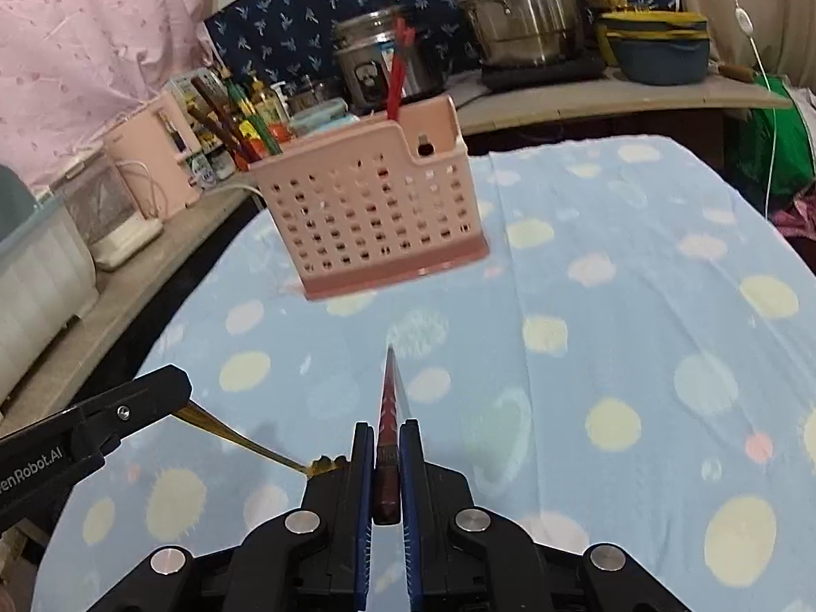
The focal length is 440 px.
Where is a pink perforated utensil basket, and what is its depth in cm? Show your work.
Location: (368, 210)
Opposite edges: (279, 230), (470, 174)
Apparent span = sqrt((470 - 279)**2 + (230 - 174)**2) = 199 px
Actual span ~ 17.7 cm
Distance from the camera = focal length * actual span / apparent span = 440 * 17.7 / 199 = 39.1 cm
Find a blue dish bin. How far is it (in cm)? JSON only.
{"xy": [644, 62], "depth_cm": 60.6}
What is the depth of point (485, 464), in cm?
23.5
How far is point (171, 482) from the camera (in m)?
0.296
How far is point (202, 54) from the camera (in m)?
1.150
